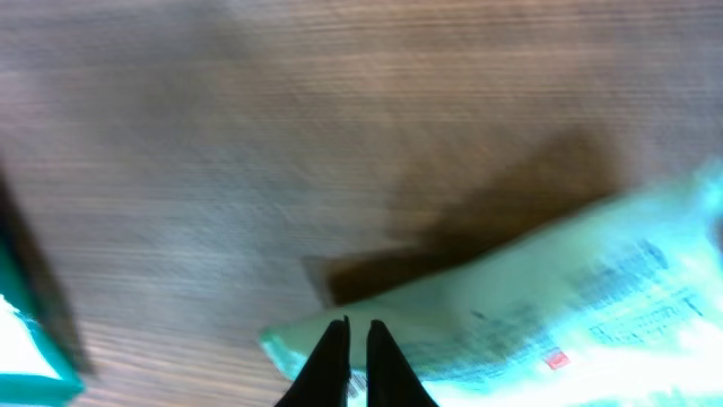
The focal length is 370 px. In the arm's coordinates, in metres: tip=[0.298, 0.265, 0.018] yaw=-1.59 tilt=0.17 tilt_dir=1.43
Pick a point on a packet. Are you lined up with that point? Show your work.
Packet: at (573, 321)
Where the gripper would land: (373, 271)
Gap right in the picture ≈ 0.055 m
Gap up in the picture ≈ 0.004 m
Picture right, in the arm's axes = (cos(yaw), sin(yaw)) = (cos(-1.59), sin(-1.59)) = (-0.019, -1.000)
Picture up, in the arm's axes = (-sin(yaw), cos(yaw)) = (1.000, -0.019)
Move = gap right × picture right + gap up × picture up = 0.055 × (-0.019, -1.000) + 0.004 × (1.000, -0.019) = (0.003, -0.055) m
New position = tip + move = (0.298, 0.265) + (0.003, -0.055) = (0.301, 0.210) m
Length of the move = √(0.003² + (-0.055)²) = 0.055 m
Lined up (within 0.02 m)? 0.055 ≥ 0.02, so no
